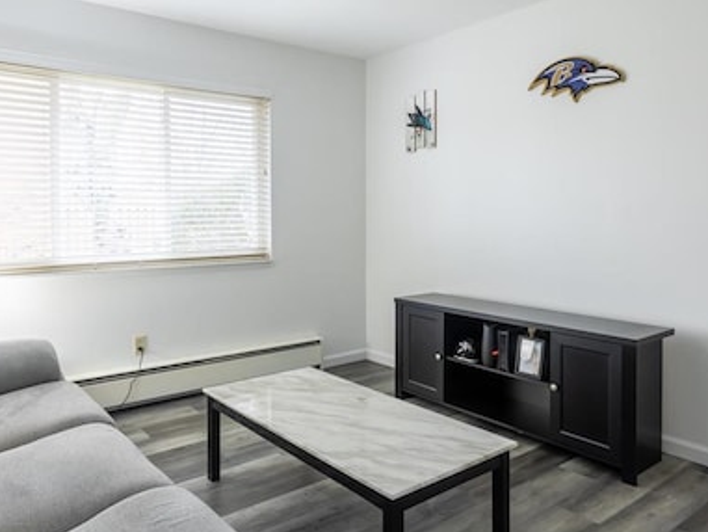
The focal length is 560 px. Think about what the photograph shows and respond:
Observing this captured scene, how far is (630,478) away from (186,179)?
2997 mm

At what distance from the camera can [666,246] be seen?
2930mm

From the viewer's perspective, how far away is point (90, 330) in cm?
329

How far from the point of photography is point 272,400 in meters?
2.45

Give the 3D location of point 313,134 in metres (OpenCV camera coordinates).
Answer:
(-0.32, -1.02, 4.22)

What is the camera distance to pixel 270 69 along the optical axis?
393cm

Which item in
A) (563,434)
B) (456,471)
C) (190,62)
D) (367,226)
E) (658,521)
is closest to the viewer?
(456,471)

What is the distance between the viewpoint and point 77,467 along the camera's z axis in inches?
66.5

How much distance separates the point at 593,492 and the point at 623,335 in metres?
0.71

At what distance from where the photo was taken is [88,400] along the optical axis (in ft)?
7.40

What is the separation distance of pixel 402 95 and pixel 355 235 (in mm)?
1168

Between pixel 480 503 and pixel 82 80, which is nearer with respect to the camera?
pixel 480 503

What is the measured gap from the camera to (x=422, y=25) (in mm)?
3706

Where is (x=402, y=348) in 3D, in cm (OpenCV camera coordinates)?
(31, 54, 378)

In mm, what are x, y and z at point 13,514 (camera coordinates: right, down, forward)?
(-908, 658, 1468)

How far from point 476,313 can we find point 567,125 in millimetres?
1217

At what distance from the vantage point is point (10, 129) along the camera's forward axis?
2.95 m

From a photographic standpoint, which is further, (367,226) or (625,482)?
(367,226)

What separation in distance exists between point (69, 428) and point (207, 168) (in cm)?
213

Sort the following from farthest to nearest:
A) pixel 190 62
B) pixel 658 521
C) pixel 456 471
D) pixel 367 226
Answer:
1. pixel 367 226
2. pixel 190 62
3. pixel 658 521
4. pixel 456 471

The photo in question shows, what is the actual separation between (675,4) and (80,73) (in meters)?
3.23

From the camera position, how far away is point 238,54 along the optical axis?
3.77 m

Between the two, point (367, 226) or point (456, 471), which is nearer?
point (456, 471)
